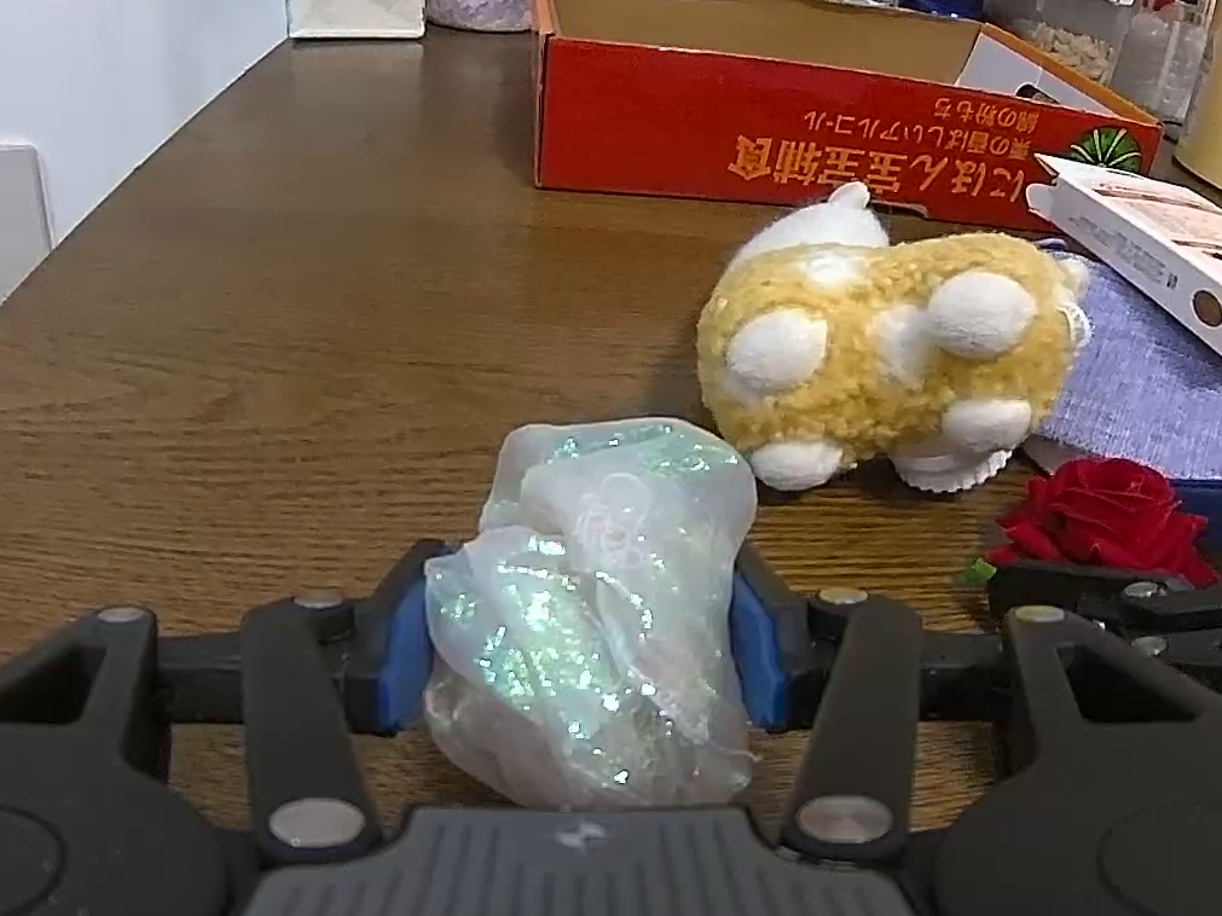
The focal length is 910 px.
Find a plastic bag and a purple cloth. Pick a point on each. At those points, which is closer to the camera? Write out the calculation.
Plastic bag: at (586, 679), depth ≈ 11.0 cm
Purple cloth: at (1150, 395), depth ≈ 23.2 cm
Comparison: 11.0 < 23.2
Answer: plastic bag
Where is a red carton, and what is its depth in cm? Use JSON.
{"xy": [666, 90], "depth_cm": 37.2}
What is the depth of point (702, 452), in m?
0.14
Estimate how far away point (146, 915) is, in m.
0.04
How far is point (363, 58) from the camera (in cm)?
57.5
